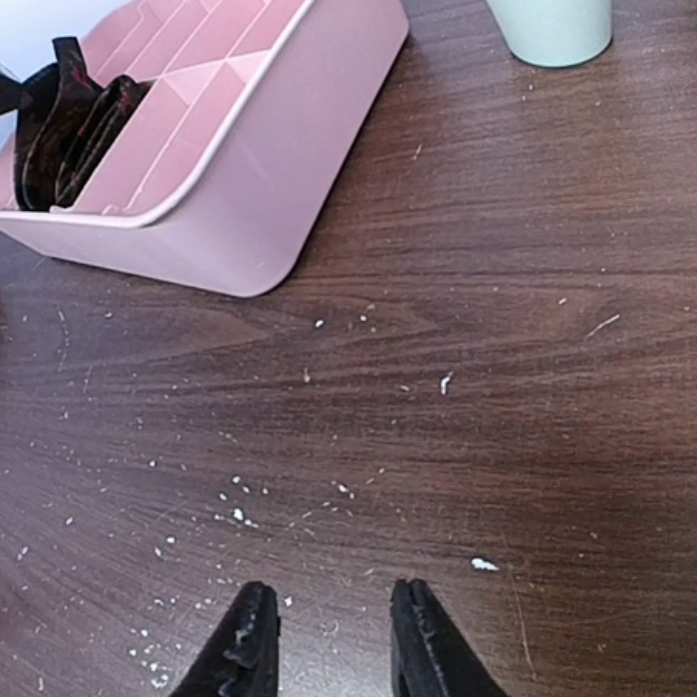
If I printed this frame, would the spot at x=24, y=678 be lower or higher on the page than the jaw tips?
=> lower
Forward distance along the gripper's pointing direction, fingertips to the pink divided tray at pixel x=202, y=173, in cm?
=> roughly 12.8 centimeters
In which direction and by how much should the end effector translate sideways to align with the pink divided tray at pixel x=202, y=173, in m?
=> left by 0.047 meters
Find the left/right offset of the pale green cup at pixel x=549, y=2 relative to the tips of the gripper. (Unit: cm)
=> right by 10.2 centimeters
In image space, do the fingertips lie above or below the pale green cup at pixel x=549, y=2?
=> below
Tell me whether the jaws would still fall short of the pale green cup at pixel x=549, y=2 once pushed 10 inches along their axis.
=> no
